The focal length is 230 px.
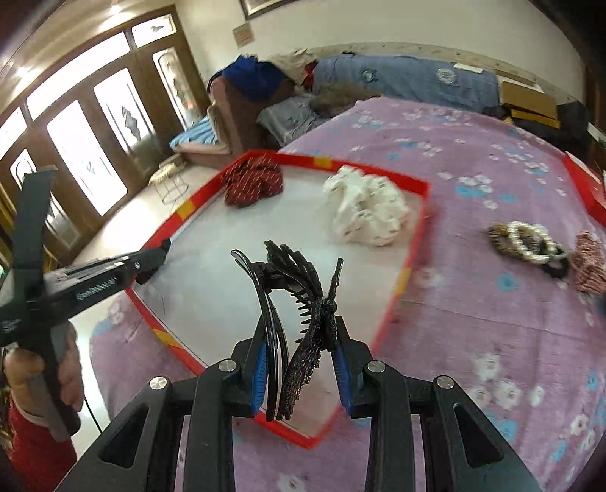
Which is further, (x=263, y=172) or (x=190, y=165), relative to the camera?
(x=190, y=165)

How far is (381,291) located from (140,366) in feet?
0.772

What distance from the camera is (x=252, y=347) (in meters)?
0.089

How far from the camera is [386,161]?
0.988 feet

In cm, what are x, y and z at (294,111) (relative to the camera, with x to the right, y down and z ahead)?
(-3.7, -108.0, 143.3)

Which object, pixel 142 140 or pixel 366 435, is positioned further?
pixel 142 140

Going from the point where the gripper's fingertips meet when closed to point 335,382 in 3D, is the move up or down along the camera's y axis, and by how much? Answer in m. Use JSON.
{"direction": "down", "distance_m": 0.046}

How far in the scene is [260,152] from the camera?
1.037ft

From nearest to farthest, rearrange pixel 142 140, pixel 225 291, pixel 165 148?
pixel 225 291 → pixel 142 140 → pixel 165 148

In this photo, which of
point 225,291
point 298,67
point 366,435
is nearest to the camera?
point 366,435

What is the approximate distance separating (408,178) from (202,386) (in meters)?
0.256

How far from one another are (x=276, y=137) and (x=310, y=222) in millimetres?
1516

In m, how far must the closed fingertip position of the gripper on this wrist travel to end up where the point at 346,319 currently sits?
0.053

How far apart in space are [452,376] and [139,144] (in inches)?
142.28

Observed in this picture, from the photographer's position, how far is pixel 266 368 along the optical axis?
8.8 centimetres

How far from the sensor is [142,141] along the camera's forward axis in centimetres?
235.2

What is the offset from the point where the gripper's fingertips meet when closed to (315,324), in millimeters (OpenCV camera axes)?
(6, -9, -31)

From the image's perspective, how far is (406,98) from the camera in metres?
1.128

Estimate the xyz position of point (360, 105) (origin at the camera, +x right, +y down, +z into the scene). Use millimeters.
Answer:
(161, -413, 498)

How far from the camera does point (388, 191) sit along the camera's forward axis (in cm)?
21.2

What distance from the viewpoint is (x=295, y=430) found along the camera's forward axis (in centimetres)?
12.6

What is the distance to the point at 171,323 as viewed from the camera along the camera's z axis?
19.2 centimetres

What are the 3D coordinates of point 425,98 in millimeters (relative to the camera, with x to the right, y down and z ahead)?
(800, -1031, 1047)

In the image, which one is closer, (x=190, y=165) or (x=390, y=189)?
(x=390, y=189)

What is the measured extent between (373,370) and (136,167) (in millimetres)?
3556

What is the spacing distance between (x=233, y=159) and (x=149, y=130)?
184.1 cm

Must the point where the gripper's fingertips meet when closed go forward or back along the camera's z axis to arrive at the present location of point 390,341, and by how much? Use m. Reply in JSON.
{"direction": "forward", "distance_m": 0.025}
